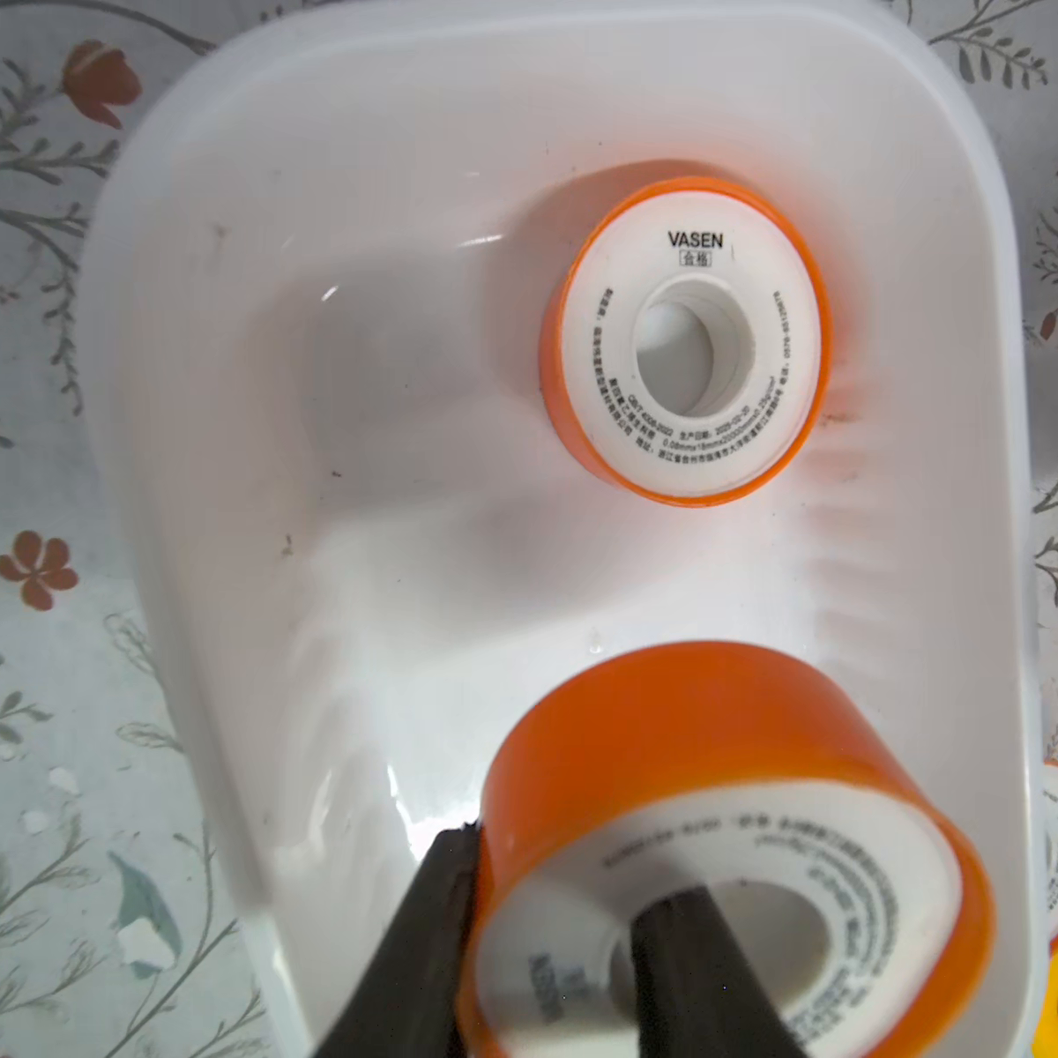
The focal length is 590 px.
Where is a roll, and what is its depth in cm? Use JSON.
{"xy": [727, 809], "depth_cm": 6.6}
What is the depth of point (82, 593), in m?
0.140
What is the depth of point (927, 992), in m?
0.080
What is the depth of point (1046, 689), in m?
0.207
